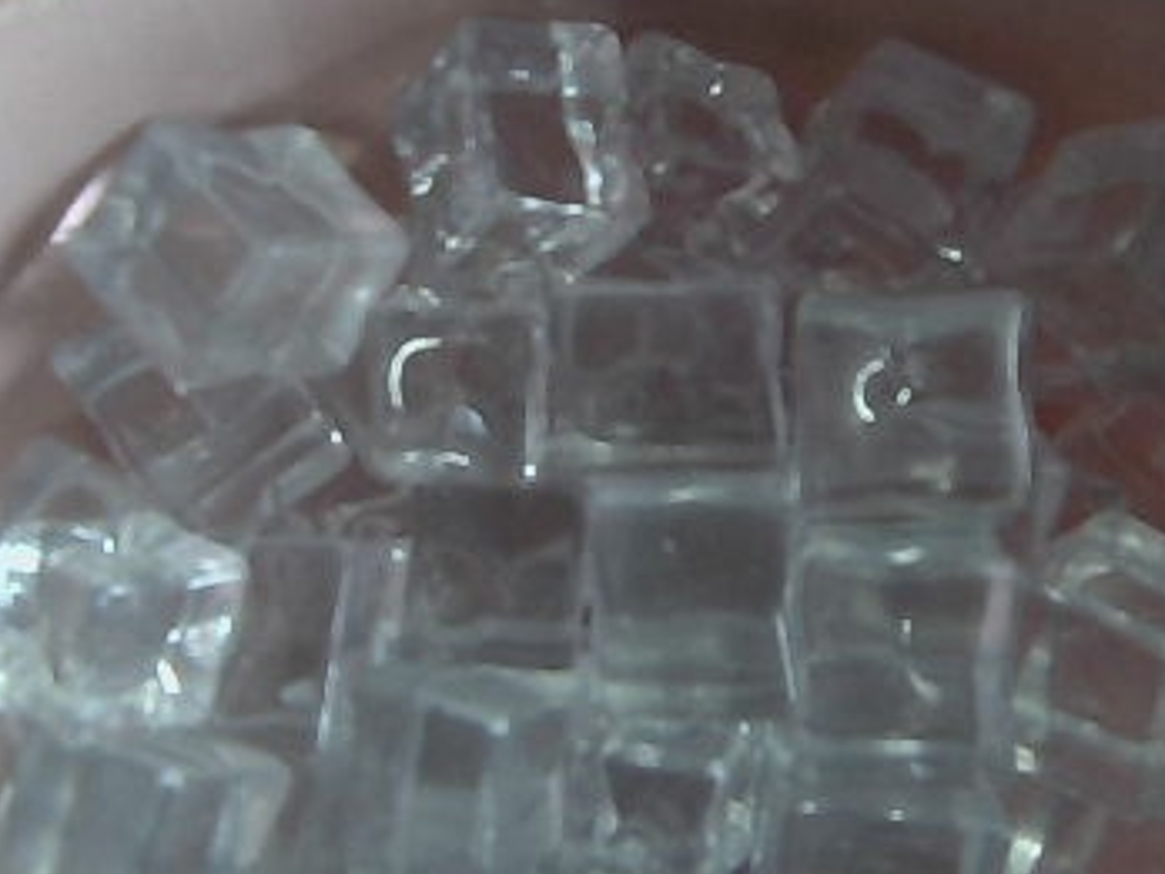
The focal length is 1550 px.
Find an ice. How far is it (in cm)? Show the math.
Pixel: (232, 249)
Opposite edges: (131, 143), (346, 358)
Apparent span = √((346 − 131)² + (358 − 143)²) = 304 px
Real span ≈ 3.1 cm
Depth = focal length × real span ÷ apparent span = 1550 × 3.1 ÷ 304 = 15.8 cm
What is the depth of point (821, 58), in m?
0.171
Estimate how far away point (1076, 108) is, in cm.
16.4
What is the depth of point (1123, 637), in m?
0.167
